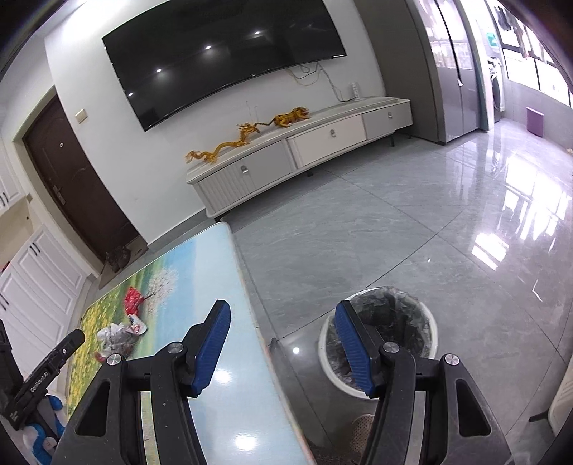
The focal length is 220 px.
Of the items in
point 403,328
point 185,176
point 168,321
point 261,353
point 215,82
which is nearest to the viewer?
point 261,353

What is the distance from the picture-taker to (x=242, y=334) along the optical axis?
10.76 inches

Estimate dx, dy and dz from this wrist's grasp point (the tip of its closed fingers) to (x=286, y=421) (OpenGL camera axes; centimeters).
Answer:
(0.2, -14.1, -4.7)

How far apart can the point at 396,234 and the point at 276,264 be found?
0.574 meters

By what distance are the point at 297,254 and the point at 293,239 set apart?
115mm

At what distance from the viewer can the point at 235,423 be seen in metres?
0.186

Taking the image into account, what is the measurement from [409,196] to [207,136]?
4.298 feet

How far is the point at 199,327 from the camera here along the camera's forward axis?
93 mm

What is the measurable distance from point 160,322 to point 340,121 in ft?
4.876

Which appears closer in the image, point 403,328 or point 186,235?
point 403,328

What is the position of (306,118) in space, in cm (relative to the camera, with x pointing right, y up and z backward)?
(15.7, 89.2, -131.2)

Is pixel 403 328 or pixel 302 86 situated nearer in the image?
pixel 403 328

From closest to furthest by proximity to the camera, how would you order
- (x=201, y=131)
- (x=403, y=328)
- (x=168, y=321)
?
(x=168, y=321) < (x=403, y=328) < (x=201, y=131)

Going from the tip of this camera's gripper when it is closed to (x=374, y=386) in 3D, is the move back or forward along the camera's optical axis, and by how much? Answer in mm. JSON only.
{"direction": "back", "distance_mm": 67}

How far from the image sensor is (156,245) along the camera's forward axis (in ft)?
5.137

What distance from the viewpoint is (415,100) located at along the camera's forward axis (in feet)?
4.152

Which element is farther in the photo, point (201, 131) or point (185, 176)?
point (185, 176)

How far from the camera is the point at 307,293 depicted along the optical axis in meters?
0.845

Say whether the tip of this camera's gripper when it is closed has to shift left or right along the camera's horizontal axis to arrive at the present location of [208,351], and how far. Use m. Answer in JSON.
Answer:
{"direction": "left", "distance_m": 0.032}

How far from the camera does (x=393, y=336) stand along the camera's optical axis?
1.500ft

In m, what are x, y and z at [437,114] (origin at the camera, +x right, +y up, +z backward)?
(1.222, 1.063, -1.169)

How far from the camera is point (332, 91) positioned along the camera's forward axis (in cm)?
138.0

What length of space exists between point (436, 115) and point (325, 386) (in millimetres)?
1938

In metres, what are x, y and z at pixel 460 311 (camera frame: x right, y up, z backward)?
(0.604, -0.212, -0.550)

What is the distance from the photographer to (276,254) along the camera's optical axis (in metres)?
1.071

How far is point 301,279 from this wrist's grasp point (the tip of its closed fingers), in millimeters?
787

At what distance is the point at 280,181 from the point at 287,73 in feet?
2.743
